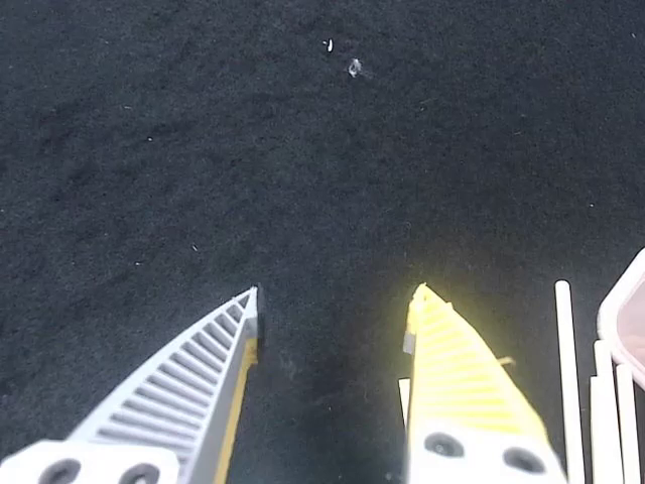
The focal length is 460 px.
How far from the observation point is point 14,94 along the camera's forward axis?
207 millimetres

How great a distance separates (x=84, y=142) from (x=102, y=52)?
0.05m

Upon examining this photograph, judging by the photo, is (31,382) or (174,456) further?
(31,382)

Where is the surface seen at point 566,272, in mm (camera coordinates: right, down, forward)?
(121, 17, 217)

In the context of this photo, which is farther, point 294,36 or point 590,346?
point 294,36

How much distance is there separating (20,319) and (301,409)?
109mm

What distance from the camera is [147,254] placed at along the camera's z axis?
18.8 cm

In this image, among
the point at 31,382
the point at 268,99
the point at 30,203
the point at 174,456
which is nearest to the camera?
the point at 174,456

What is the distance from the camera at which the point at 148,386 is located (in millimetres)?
85

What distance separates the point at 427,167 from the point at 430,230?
0.03 meters

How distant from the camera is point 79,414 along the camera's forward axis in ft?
0.53

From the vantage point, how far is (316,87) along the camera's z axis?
0.24m

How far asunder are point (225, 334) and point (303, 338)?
8.6 cm

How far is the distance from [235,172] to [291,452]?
0.12 m

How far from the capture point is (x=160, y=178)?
20.2 cm

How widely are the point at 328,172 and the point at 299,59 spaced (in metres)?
0.07

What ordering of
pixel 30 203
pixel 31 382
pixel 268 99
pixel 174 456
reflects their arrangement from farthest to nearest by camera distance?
pixel 268 99 → pixel 30 203 → pixel 31 382 → pixel 174 456

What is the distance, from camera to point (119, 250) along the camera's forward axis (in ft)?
0.61

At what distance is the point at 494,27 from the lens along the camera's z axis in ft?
0.92

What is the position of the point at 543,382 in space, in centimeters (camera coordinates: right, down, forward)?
(9.8, 6.1, 19.4)

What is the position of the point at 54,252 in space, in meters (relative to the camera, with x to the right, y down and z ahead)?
(-0.101, 0.006, 0.181)

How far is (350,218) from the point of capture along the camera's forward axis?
210mm

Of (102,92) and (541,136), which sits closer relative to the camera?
(102,92)
